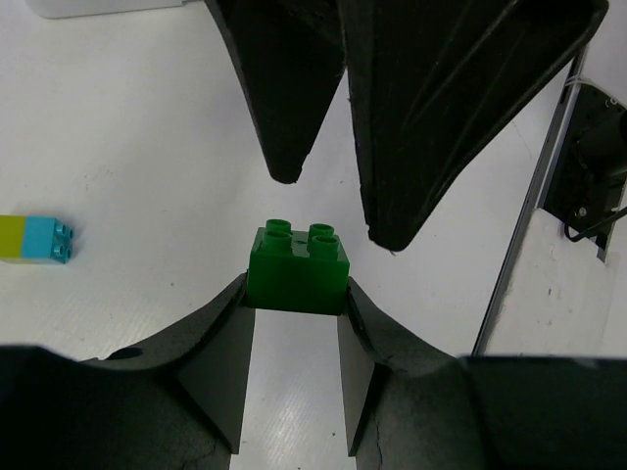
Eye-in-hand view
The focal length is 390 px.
Query: Do you know how wide the dark green brick @ <297, 268> is (mm)? Digits only.
Result: 31
Query: Say which is more distant from the camera: the dark green brick @ <297, 268> or the cyan lego @ <29, 239>.
Result: cyan lego
Query: Please determine how far apart the cyan lego @ <29, 239> and the dark green brick @ <297, 268> are. Measure in mm. Digits only.
Result: 254
